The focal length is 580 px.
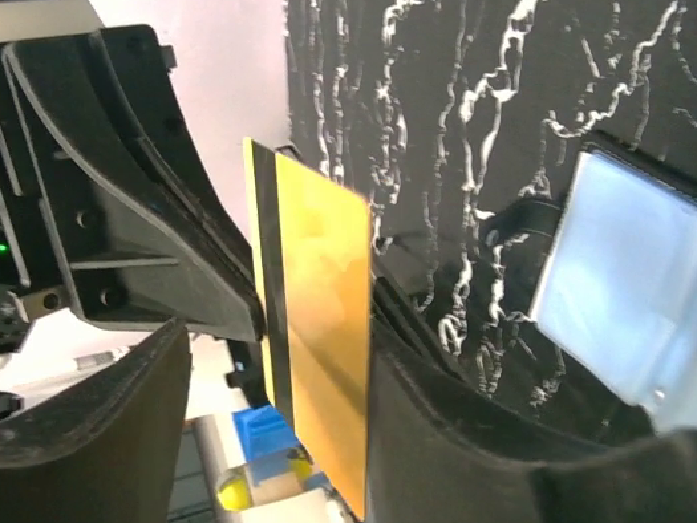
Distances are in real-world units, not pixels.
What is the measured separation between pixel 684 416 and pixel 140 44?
9.90 inches

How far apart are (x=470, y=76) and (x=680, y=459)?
0.329 meters

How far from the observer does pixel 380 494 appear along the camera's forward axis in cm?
10.0

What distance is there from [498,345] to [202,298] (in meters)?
0.250

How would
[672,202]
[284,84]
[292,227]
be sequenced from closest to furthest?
[292,227]
[672,202]
[284,84]

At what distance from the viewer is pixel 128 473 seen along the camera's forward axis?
7.6 centimetres

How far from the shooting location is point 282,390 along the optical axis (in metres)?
0.164

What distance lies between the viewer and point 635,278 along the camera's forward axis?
0.251 meters

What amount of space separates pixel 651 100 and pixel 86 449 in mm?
239

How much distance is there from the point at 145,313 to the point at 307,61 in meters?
0.453

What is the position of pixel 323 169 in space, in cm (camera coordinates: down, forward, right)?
(-9.9, 61.6, -2.9)

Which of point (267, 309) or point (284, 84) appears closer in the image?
point (267, 309)

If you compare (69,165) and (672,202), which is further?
(672,202)

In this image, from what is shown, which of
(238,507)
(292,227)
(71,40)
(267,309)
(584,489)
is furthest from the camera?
(238,507)

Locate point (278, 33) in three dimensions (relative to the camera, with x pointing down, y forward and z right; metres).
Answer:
(-0.261, 0.649, -0.082)

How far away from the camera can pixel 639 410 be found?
27.7cm

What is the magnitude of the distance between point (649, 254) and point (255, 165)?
6.90 inches

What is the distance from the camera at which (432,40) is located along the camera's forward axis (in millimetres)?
365

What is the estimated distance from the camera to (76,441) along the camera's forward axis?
6.6 centimetres

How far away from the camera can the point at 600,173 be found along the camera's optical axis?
0.256 m

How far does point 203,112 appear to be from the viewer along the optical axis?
2.201 ft

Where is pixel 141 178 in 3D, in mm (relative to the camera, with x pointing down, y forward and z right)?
(-26, 176, -66)

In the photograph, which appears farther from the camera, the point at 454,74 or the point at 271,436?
the point at 271,436
